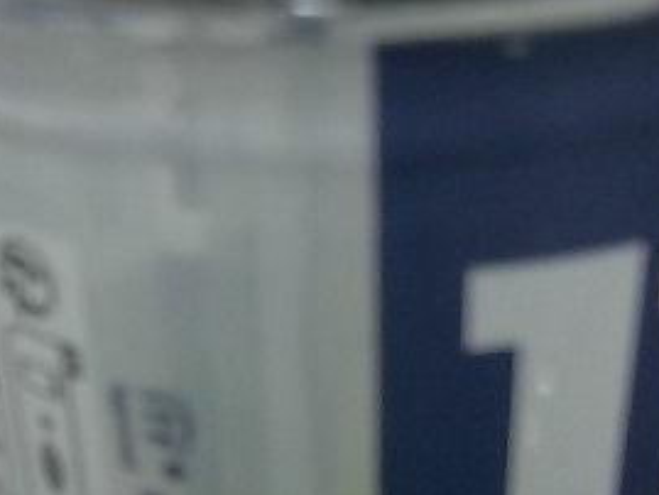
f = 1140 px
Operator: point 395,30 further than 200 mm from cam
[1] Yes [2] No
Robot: [2]
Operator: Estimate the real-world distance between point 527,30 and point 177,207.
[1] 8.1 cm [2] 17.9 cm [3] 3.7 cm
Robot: [3]
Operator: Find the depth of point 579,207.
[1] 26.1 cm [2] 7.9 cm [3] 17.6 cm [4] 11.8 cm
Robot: [4]
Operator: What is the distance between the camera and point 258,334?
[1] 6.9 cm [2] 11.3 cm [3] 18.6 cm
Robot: [2]
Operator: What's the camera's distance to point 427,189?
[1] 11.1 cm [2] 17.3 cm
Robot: [1]
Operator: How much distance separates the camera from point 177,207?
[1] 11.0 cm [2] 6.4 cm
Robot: [1]
